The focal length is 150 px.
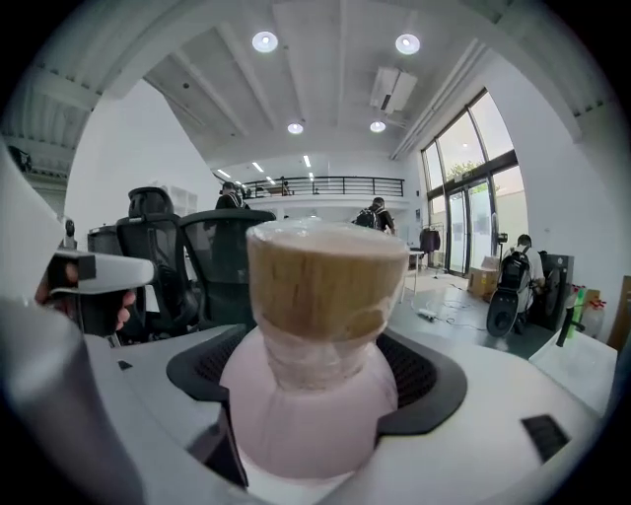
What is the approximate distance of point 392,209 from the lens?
190.51 inches

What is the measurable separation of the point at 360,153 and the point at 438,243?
12.869 feet

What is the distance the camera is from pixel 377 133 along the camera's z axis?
165.94 inches

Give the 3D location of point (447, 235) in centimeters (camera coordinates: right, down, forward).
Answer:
(359.2, -50.3, 324.3)

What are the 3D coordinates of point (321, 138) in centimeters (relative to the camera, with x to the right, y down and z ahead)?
(27.3, -397.2, 440.8)

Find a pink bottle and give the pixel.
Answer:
(311, 419)

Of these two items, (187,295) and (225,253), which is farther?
(187,295)

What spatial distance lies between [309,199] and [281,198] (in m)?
1.014

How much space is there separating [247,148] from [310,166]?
2350 mm

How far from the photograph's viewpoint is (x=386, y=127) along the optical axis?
382.4cm

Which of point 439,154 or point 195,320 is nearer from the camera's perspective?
point 195,320

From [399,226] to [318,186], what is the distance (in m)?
3.311

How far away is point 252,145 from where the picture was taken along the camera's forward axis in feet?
14.471

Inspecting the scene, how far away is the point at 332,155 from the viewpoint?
4704mm

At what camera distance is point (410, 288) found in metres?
2.411

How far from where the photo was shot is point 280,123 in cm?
411.5

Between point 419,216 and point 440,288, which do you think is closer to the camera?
point 440,288

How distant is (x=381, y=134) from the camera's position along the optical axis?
4.237m
